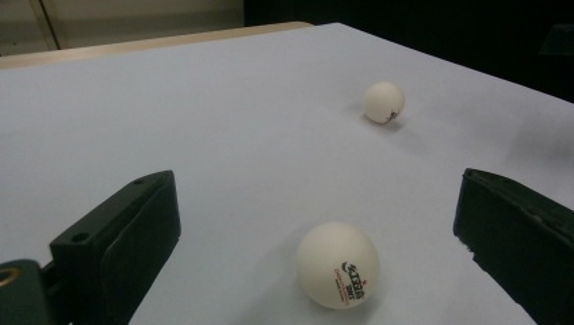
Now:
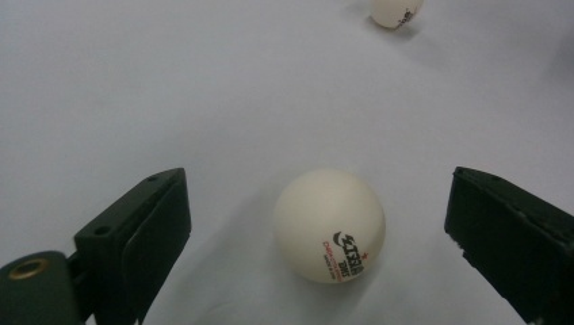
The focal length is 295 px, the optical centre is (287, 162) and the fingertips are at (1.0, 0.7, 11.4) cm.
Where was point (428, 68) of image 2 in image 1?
[412, 153]
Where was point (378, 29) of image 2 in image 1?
[371, 123]
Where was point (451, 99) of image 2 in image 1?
[432, 177]
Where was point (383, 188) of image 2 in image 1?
[380, 244]
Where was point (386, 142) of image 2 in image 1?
[381, 209]
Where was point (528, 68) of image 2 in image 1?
[492, 153]
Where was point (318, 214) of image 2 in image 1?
[330, 250]
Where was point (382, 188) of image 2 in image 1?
[379, 244]
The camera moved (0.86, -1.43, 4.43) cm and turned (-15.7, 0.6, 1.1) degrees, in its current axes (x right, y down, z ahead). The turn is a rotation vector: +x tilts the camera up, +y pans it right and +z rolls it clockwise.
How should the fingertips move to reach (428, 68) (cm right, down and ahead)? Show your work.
In image 1: (412, 153)
Lens distortion: small
Without the rotation = (412, 153) rotated by (15.7, -0.6, -1.1) degrees = (413, 67)
Shift in x = 413 - 428 = -15 px
Pixels from centre = 413 - 287 = 126 px
Depth = (focal length * move right - pixels from centre * move ahead) / shift = (295 * 0.86 - 126 * 4.43) / (-15) = (253.7 - 558.18) / (-15) = -304.48 / (-15) = 20.3 cm
Right of the camera = (x - centre x) * depth / focal length = (428 - 287) * 20.3 / 295 = 9.7 cm
Down from the camera = (y - centre y) * depth / focal length = (68 - 162) * 20.3 / 295 = -6.5 cm
Offset = (right, down, depth) - fingertips = (9.7, -6.5, 20.3) - (1.0, 0.7, 11.4) = (8.7, -7.2, 8.9) cm
Would the fingertips close on that exact spot? no
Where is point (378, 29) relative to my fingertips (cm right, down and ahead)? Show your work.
In image 1: (371, 123)
Lens distortion: small
Without the rotation = (371, 123) rotated by (15.7, -0.6, -1.1) degrees = (373, 34)
Shift in x = 373 - 378 = -5 px, too small to triangulate
Estimated depth: about 23.2 cm
Right of the camera = (x - centre x) * depth / focal length = (378 - 287) * 23.2 / 295 = 7.2 cm
Down from the camera = (y - centre y) * depth / focal length = (29 - 162) * 23.2 / 295 = -10.5 cm
Offset = (right, down, depth) - fingertips = (7.2, -10.5, 23.2) - (1.0, 0.7, 11.4) = (6.2, -11.2, 11.8) cm
Would the fingertips close on that exact spot? no
